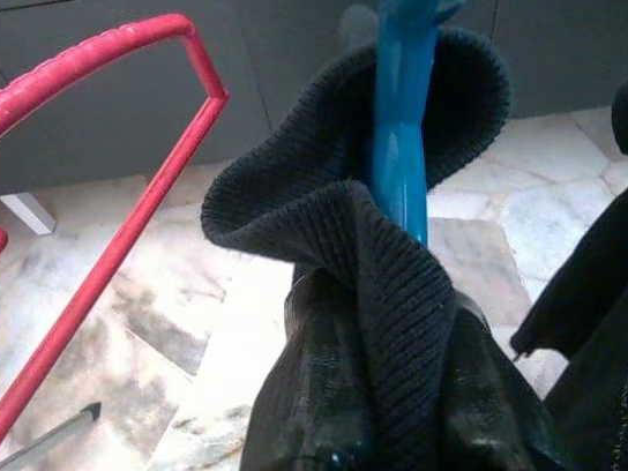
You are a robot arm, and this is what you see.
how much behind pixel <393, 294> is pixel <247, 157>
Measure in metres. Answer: 0.025 m
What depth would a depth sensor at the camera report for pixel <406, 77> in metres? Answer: 0.074 m
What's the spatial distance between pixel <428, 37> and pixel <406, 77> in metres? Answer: 0.007 m
